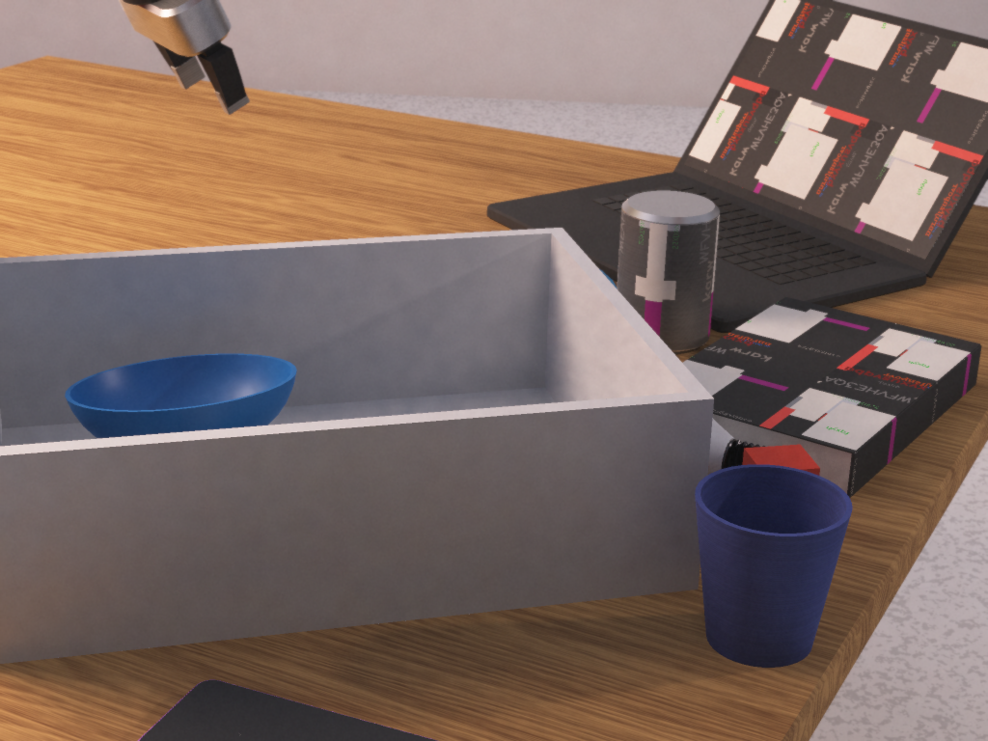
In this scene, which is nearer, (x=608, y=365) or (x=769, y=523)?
(x=769, y=523)

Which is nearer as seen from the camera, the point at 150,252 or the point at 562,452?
the point at 562,452

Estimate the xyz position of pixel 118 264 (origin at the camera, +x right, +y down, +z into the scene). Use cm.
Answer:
(-24.7, -6.9, 113.1)

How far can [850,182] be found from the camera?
1.56 metres

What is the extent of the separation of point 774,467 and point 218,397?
37.3 cm

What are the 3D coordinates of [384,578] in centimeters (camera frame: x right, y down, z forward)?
(-6.0, 11.3, 93.7)

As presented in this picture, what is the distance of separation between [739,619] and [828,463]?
8.95 inches

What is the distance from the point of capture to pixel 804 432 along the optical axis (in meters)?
1.11

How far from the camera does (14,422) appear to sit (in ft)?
3.79

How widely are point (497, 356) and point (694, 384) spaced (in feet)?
0.94

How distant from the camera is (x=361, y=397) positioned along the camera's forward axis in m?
1.21

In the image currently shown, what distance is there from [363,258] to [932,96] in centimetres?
62.2

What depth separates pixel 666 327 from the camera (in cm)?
130.2

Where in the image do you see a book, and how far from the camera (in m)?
(834,385), 1.187 m

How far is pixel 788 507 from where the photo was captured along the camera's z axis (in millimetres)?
947

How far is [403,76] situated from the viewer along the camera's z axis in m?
4.55

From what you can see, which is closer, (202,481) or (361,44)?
(202,481)

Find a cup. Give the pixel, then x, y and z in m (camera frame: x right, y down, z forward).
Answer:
(763,568), at (0.138, 0.102, 0.883)

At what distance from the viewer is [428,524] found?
930 mm
